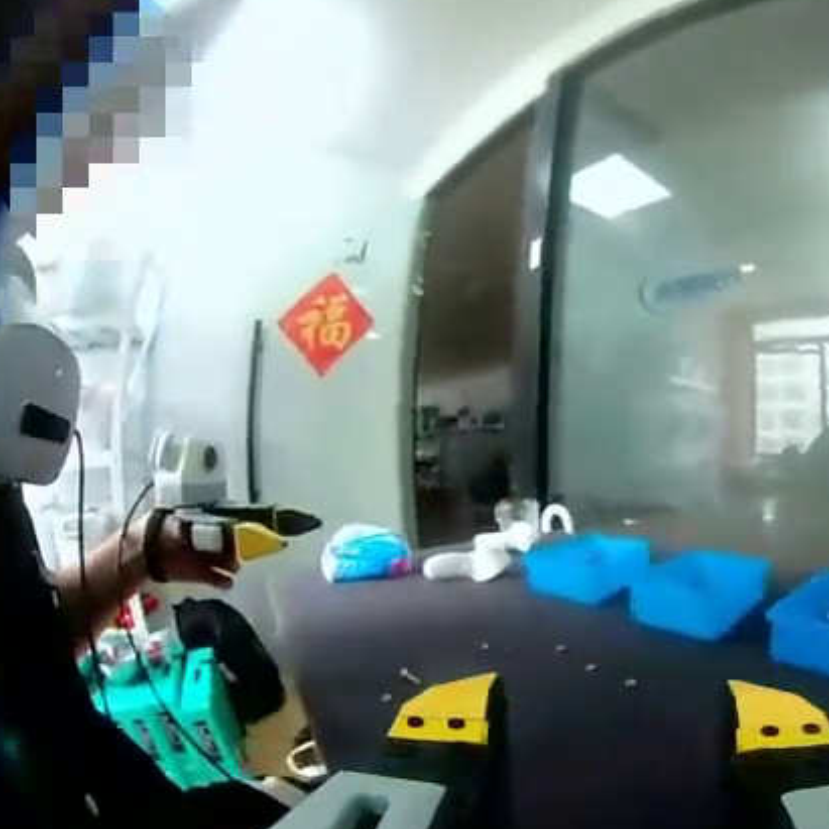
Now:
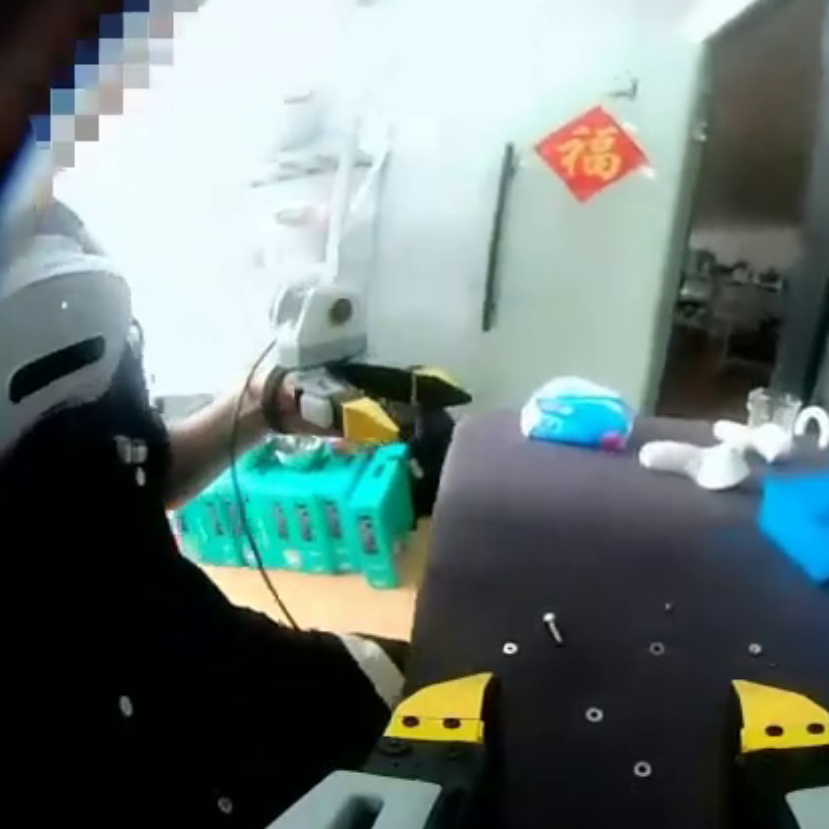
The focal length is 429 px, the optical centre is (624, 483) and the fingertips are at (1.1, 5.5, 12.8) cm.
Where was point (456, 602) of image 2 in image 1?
[338, 697]
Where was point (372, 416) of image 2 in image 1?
[261, 532]
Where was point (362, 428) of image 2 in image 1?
[251, 545]
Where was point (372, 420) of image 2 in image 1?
[260, 535]
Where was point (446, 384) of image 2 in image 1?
[302, 514]
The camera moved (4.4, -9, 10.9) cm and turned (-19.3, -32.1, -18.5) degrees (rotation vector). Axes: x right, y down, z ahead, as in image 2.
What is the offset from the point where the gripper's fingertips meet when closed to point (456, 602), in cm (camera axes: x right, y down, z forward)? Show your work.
Same point in image 1: (338, 697)
Lens distortion: too large to triangulate
Estimated depth ≈ 29.4 cm
Right of the camera ≈ -12.5 cm
Down from the camera ≈ 8.8 cm
From the fingertips = (right, down, depth) − fingertips = (-12.5, 8.8, 29.4) − (1.1, 5.5, 12.8) = (-13.6, 3.3, 16.6) cm
Between the fingers? no
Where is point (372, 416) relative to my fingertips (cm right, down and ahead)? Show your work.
Same point in image 1: (261, 532)
Lens distortion: too large to triangulate
Estimated depth ≈ 23.5 cm
Right of the camera ≈ -16.0 cm
Down from the camera ≈ -4.3 cm
From the fingertips = (right, down, depth) − fingertips = (-16.0, -4.3, 23.5) − (1.1, 5.5, 12.8) = (-17.1, -9.8, 10.7) cm
Between the fingers? no
